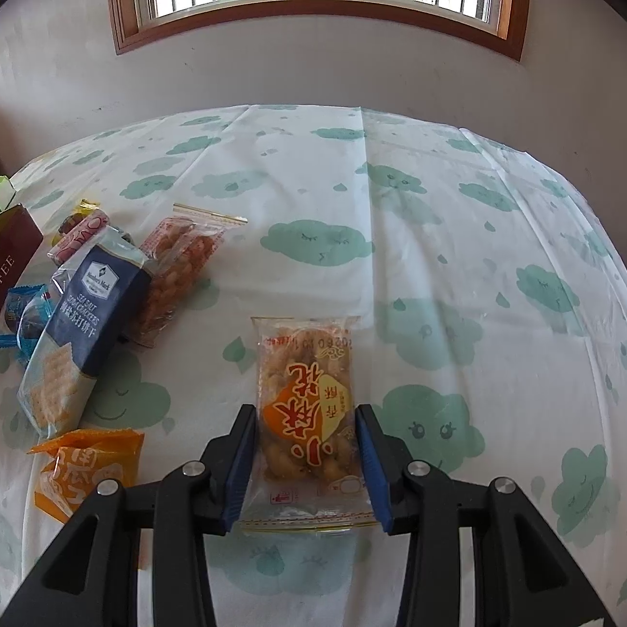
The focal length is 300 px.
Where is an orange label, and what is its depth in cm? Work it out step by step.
Location: (308, 410)
Opposite edges: (290, 440), (326, 373)
Size in the image = sqrt((326 - 290)^2 + (440 - 373)^2) = 76 px
Real size ≈ 2.9 cm
Depth = focal length * real size / size in the image = 300 * 2.9 / 76 = 11.4 cm
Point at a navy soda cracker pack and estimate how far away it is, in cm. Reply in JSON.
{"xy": [107, 288], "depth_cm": 12.3}
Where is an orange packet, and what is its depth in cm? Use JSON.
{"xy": [86, 456], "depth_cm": 8.5}
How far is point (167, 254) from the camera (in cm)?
15.5
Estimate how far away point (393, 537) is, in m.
0.10
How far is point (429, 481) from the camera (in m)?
0.07
